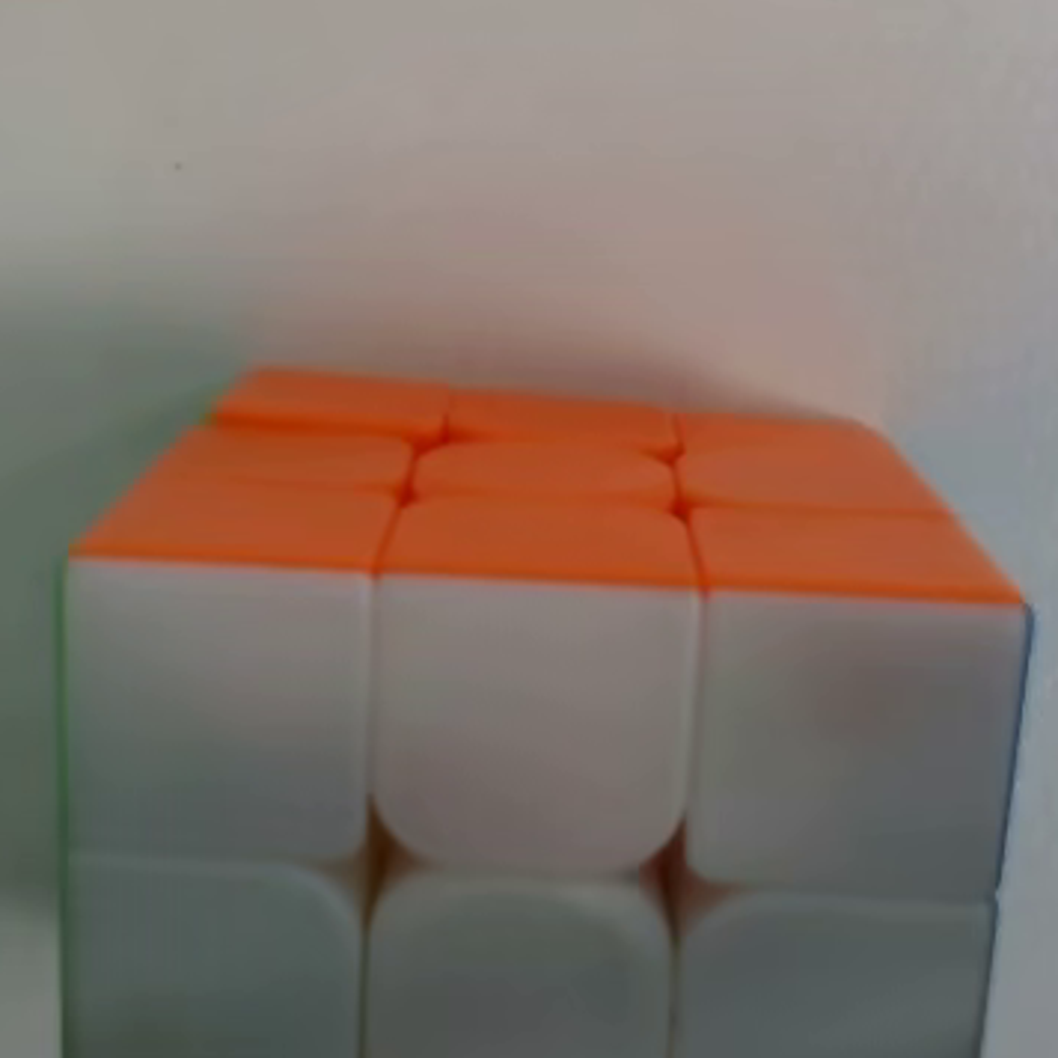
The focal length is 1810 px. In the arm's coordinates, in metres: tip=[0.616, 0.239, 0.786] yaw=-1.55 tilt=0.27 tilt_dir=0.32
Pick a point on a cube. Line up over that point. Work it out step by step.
Cube: at (869, 637)
Where the gripper would land: (513, 980)
Gap right in the picture ~ 0.022 m
Gap up in the picture ~ 0.025 m
Picture right, in the arm's axes = (cos(yaw), sin(yaw)) = (cos(-1.55), sin(-1.55)) = (0.021, -1.000)
Picture up, in the arm's axes = (-sin(yaw), cos(yaw)) = (1.000, 0.021)
Move = gap right * picture right + gap up * picture up = 0.022 * (0.021, -1.000) + 0.025 * (1.000, 0.021) = (0.025, -0.021) m
Target = tip + move = (0.616, 0.239) + (0.025, -0.021) = (0.641, 0.218) m
Distance to move = sqrt(0.025**2 + (-0.021)**2) = 0.033 m
Lined up already (within 0.02 m)? 0.033 >= 0.02, so no
